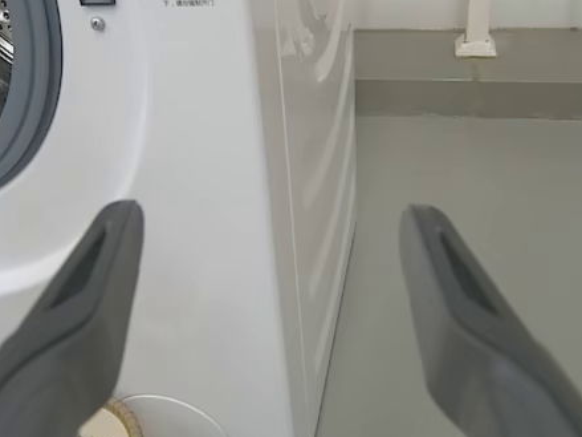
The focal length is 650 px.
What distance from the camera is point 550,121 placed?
1086mm

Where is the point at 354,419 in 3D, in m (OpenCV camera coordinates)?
(0.057, 0.185, 0.660)

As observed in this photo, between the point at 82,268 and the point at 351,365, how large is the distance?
0.641 metres

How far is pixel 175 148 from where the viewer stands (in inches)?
15.19

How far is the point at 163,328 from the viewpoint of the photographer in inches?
19.05

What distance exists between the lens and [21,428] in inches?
2.74

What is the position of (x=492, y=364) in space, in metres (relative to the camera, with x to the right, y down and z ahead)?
(0.024, 0.017, 0.084)

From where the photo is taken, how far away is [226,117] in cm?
36.6

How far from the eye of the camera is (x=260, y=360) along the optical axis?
0.482m

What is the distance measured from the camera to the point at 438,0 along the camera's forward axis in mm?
1189

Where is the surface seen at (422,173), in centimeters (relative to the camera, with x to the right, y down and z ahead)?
(19.1, -6.9, 99.2)

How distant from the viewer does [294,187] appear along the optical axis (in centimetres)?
45.7

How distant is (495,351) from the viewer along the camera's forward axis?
85mm

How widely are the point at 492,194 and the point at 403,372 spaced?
0.342m

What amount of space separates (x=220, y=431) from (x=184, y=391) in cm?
4.7

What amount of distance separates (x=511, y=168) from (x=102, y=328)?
97.2 centimetres
